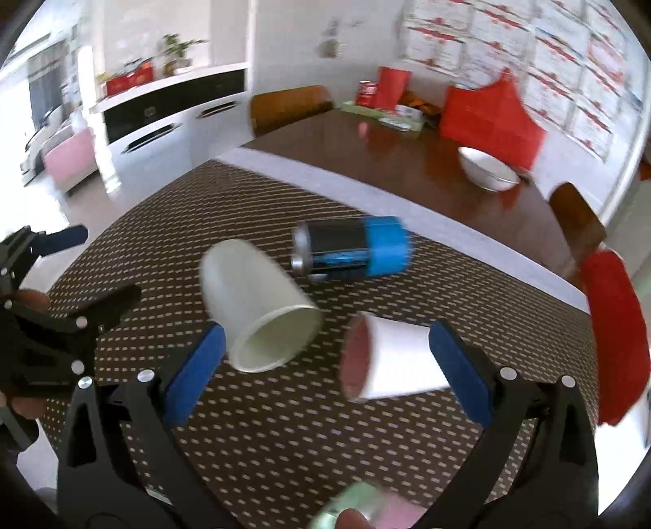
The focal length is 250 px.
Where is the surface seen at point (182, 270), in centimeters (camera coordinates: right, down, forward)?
(-17.3, 2.0, 26.6)

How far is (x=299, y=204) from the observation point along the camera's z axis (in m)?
0.375

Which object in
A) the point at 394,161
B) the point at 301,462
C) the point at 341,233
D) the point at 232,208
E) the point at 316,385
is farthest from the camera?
the point at 394,161

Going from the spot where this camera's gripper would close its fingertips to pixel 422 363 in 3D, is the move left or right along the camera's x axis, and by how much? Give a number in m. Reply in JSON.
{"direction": "right", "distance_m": 0.069}

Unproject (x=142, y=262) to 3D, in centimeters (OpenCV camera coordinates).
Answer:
(-24.1, 1.1, 26.4)

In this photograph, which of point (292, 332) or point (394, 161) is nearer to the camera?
point (292, 332)

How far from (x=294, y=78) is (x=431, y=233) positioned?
122.4 cm

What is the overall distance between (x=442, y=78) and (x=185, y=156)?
1296mm

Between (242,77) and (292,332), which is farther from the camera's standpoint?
(242,77)

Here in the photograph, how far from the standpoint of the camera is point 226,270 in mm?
196

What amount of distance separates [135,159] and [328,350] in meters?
1.169

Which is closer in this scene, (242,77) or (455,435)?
(455,435)

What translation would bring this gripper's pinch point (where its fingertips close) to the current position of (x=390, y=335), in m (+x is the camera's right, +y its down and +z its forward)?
(0.043, 0.020, 0.036)

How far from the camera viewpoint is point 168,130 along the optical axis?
91.5cm

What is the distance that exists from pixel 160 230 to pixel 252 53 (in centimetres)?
138.8

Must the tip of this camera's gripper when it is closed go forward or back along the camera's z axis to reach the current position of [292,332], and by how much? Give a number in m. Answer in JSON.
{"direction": "forward", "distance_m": 0.079}

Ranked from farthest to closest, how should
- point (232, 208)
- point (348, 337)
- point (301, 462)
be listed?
1. point (232, 208)
2. point (348, 337)
3. point (301, 462)

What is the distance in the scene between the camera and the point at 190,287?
0.825ft

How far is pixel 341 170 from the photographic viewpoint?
1.543 feet

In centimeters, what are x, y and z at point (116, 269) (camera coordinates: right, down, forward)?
(-28.4, 2.1, 24.9)

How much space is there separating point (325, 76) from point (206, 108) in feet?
2.108

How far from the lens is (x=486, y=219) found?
0.421 m

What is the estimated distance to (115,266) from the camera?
0.251 meters

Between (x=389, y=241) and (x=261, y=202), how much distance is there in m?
0.214

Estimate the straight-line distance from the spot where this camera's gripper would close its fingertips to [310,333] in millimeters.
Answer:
90

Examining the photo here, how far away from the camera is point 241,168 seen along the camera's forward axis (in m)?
0.441

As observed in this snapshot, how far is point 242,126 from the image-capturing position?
135.1 centimetres
